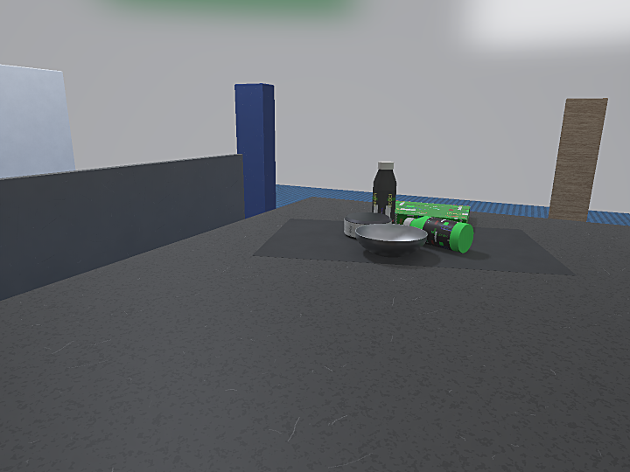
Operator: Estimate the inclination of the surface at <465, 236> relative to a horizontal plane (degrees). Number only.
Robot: 90
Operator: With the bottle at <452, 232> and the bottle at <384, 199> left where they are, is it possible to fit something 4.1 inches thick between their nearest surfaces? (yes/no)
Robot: No
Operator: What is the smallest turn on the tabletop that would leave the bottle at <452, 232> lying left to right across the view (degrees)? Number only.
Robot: 48
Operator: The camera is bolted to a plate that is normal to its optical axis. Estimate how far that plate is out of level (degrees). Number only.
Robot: 75
